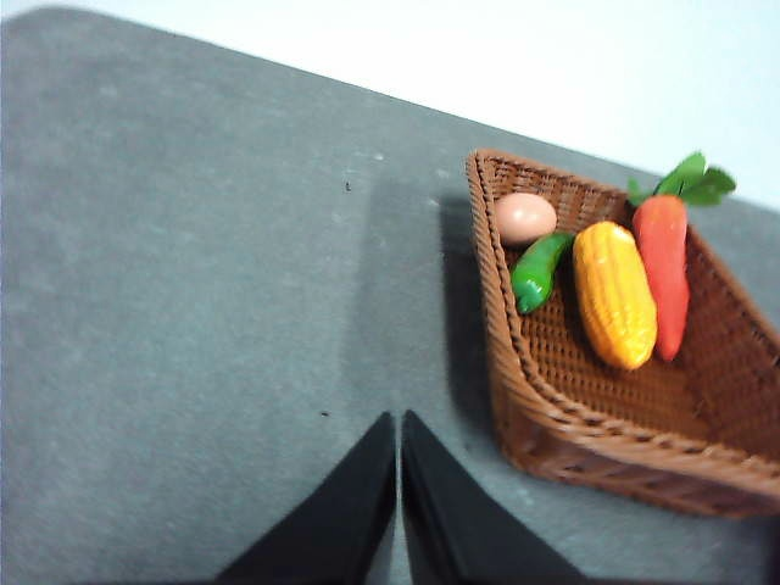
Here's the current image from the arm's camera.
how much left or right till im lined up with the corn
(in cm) The horizontal offset in the image from the tool tip to the corn is 13.4cm to the right.
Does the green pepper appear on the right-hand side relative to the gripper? Yes.
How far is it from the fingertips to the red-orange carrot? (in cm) The Euclidean distance from the gripper fingertips to the red-orange carrot is 34.0cm.
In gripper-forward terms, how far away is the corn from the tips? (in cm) Projected onto the approach axis, the distance from the fingertips to the corn comes to 22.1cm.
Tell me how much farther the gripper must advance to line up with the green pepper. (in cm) Along the gripper's pointing direction, the green pepper lies ahead of the fingertips by 23.7cm.
